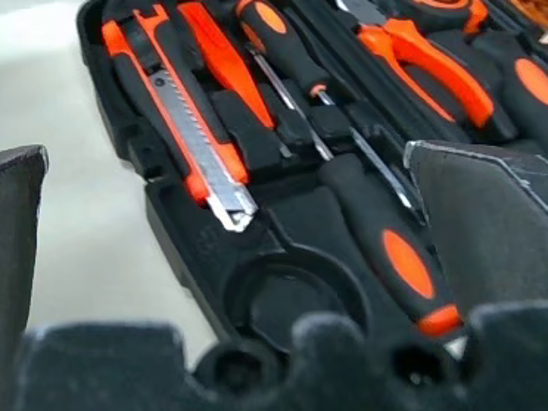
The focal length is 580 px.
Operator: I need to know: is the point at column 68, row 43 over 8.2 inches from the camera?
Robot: yes
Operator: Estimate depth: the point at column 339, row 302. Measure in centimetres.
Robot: Roughly 23.9 centimetres from the viewpoint.
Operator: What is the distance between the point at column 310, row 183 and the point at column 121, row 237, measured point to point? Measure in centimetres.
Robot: Roughly 8.9 centimetres.
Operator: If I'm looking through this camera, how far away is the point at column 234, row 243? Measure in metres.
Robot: It's roughly 0.242 metres from the lens.
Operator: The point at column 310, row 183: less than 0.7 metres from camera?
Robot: yes
